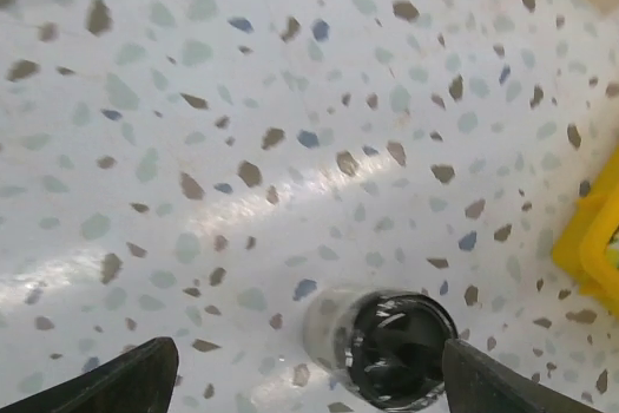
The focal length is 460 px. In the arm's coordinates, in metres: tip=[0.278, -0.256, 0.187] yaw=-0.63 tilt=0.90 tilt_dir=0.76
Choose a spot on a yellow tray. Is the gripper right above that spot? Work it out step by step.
Yellow tray: pixel (603, 209)
Going straight down, the gripper lands at: (263, 315)
Gap right in the picture ≈ 0.238 m
Gap up in the picture ≈ 0.076 m
Picture right, in the arm's axes = (cos(yaw), sin(yaw)) = (cos(-0.63), sin(-0.63)) = (0.808, -0.589)
Picture up, in the arm's axes = (-sin(yaw), cos(yaw)) = (0.589, 0.808)
Move = gap right × picture right + gap up × picture up = 0.238 × (0.808, -0.589) + 0.076 × (0.589, 0.808) = (0.237, -0.079) m
New position = tip + move = (0.278, -0.256) + (0.237, -0.079) = (0.515, -0.335) m
Length of the move = √(0.237² + (-0.079)²) = 0.250 m
Lined up (within 0.02 m)? 0.250 ≥ 0.02, so no
